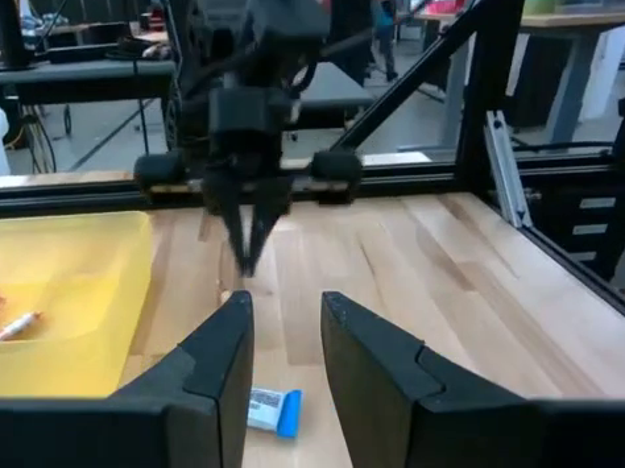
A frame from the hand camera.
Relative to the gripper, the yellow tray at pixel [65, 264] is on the left.
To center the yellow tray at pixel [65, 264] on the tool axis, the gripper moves 20.6 cm left and 12.8 cm down.
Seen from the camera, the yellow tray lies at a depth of 45.0 cm.
